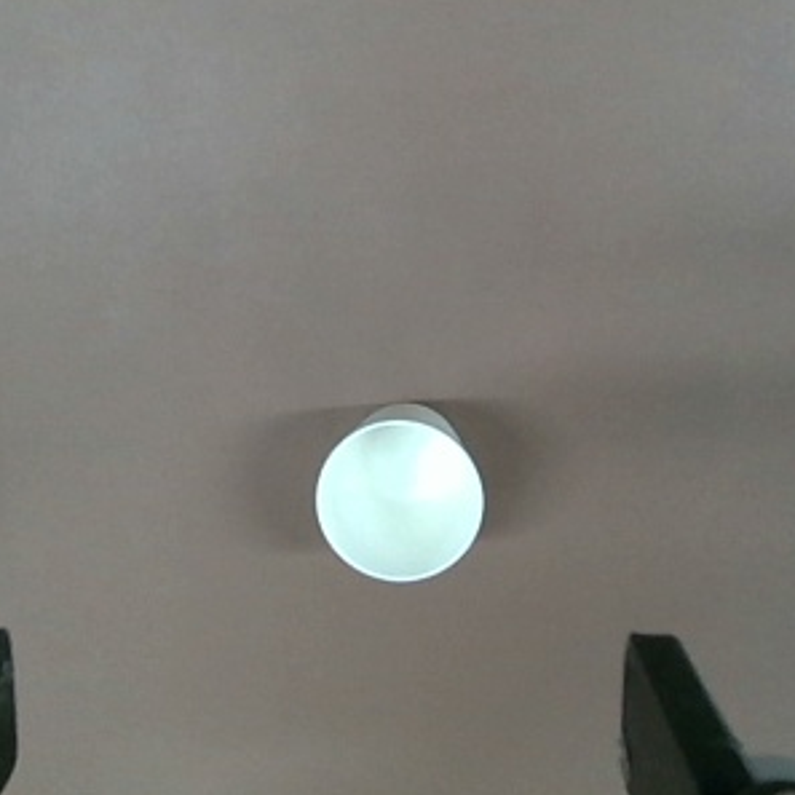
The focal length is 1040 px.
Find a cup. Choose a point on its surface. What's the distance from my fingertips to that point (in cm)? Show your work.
Where the fingertips would meet: pixel (318, 690), depth ≈ 16.4 cm
Cup: pixel (402, 485), depth ≈ 47.7 cm
Forward = object depth - fingertip depth = 47.7 - 16.4 = 31.3 cm
Right of the fingertips ≈ 1.9 cm
Down from the fingertips ≈ 2.4 cm
Straight-line distance = sqrt(forward^2 + right^2 + down^2) = sqrt(31.3^2 + 1.9^2 + 2.4^2) = 31.4 cm
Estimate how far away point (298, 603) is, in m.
0.574
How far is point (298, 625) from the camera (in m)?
0.575
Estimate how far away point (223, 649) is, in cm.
57.8
